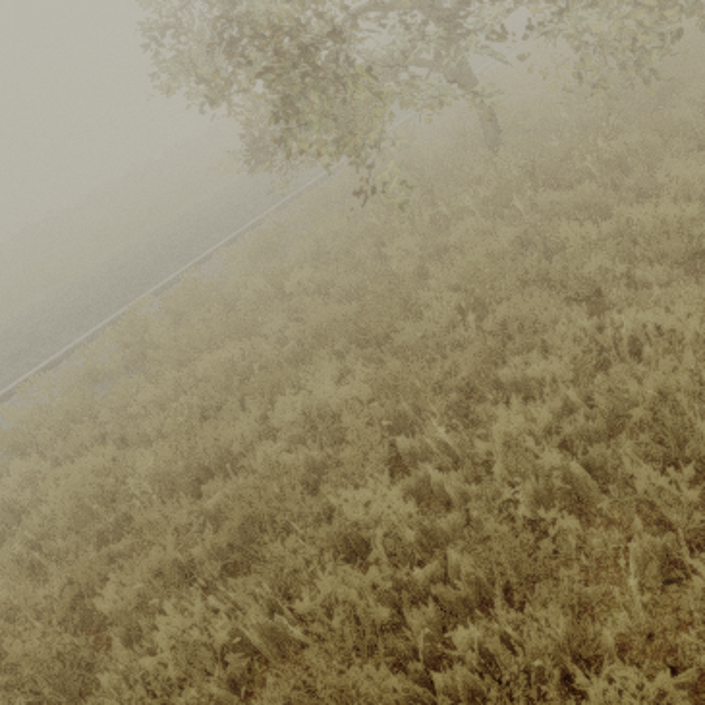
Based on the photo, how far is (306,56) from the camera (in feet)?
21.2

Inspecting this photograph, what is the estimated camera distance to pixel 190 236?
16.6 metres

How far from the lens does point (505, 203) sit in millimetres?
9127

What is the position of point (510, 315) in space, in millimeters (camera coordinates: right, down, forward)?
(1645, -404, 6339)

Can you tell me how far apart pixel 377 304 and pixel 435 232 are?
257cm

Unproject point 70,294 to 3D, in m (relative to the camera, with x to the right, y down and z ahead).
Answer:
(-7.59, -1.65, 16.97)

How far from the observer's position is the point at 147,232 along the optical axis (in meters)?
22.1

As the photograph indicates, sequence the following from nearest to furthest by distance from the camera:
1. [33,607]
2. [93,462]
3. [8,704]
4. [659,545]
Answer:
[659,545]
[8,704]
[33,607]
[93,462]

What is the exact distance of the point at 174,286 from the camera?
13.8 m

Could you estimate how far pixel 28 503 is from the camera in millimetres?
7699

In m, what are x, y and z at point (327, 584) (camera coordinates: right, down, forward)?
(-0.15, 1.40, 4.05)

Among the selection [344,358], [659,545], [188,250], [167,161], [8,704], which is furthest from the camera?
[167,161]

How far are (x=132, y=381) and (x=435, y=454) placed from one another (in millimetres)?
5829

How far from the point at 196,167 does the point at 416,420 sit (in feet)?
101

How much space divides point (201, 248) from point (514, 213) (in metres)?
9.24

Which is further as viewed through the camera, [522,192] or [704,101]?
[704,101]

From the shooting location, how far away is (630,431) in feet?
15.5

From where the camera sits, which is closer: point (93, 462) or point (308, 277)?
point (93, 462)

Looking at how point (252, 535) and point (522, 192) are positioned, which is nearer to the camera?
point (252, 535)

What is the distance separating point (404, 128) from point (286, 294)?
294 inches

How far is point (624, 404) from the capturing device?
14.1 feet

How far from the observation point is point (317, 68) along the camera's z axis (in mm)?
7101

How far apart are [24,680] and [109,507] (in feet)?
8.48
